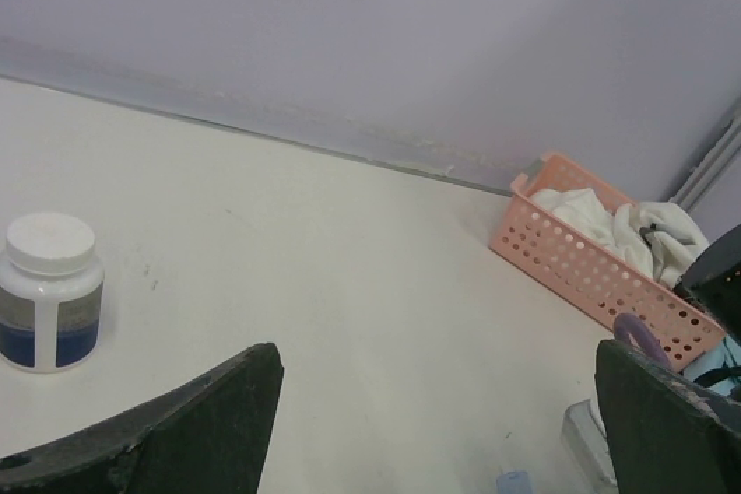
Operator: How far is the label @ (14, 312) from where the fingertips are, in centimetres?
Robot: Roughly 27 cm.
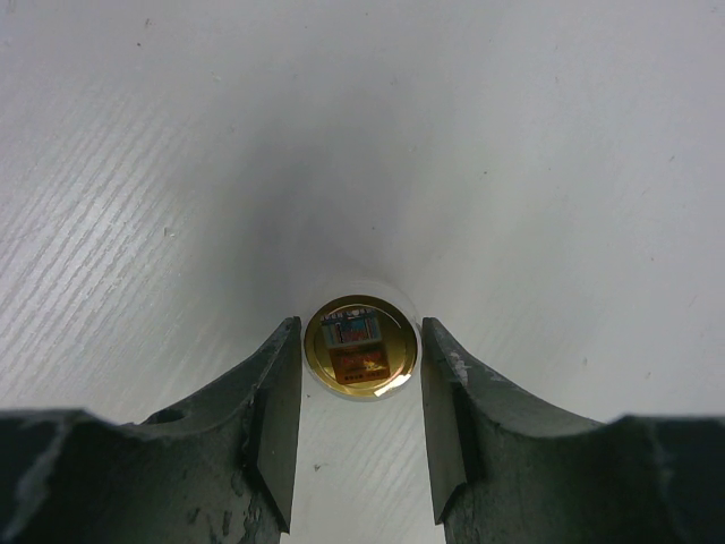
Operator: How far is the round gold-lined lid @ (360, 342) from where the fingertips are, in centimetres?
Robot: Roughly 1 cm.
